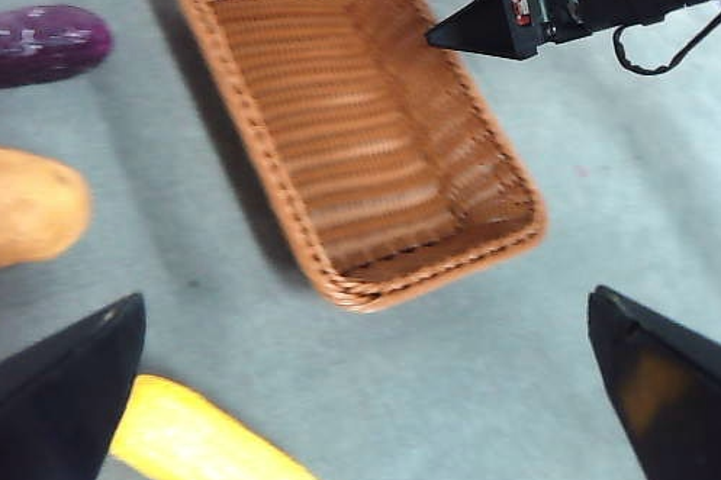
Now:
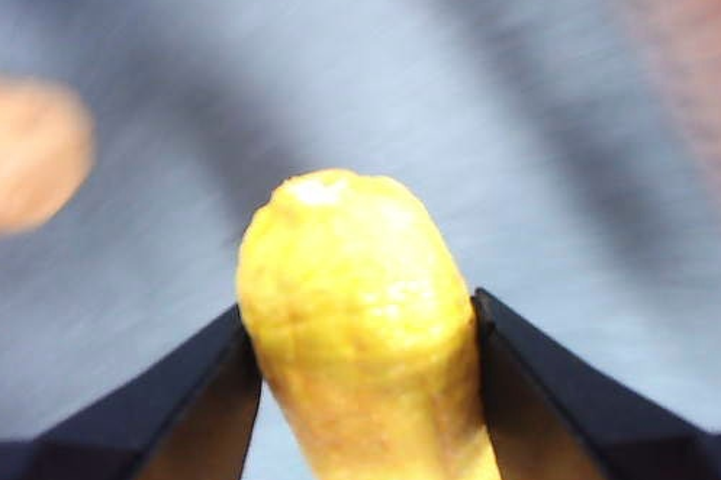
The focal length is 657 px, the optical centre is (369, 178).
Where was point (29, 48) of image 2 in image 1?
[34, 134]
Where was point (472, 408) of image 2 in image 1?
on the gripper
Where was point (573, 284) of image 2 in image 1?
[437, 333]
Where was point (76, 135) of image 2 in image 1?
[86, 193]
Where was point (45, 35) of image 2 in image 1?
[47, 125]
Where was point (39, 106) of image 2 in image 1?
[65, 168]
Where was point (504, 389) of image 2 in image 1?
on the gripper
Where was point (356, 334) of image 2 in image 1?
moved
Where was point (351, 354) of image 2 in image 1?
moved
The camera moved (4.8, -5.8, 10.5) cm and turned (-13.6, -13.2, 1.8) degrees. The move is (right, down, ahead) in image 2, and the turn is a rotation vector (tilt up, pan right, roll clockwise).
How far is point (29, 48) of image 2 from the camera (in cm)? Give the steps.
In image 1: (34, 134)
Lens distortion: small
With the camera's turn undone = (34, 134) rotated by (13.6, 13.2, -1.8) degrees = (195, -10)
Disparity in x = 195 - 29 = 166 px
Pixels from centre = 195 - 369 = -174 px
Depth = (focal length · move right - pixels from centre · move ahead) / disparity = (657 · 4.8 - (-174) · 10.5) / 166 = (3153.6 - (-1827)) / 166 = 4980.6 / 166 = 30.0 cm
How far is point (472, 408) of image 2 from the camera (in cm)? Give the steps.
In image 1: it moves with the camera, so can't triangulate
Estimated depth ≈ 8.5 cm
